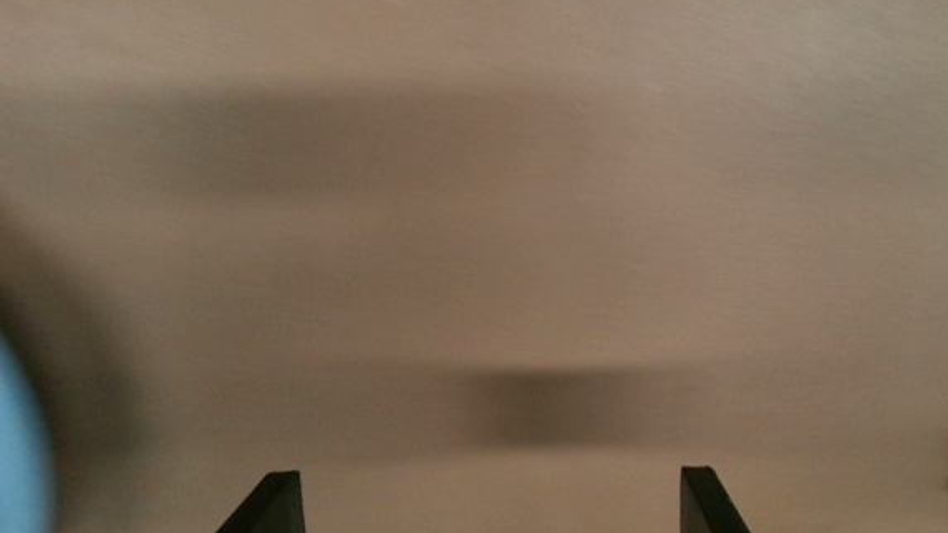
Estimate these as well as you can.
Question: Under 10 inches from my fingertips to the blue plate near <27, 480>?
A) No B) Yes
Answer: B) Yes

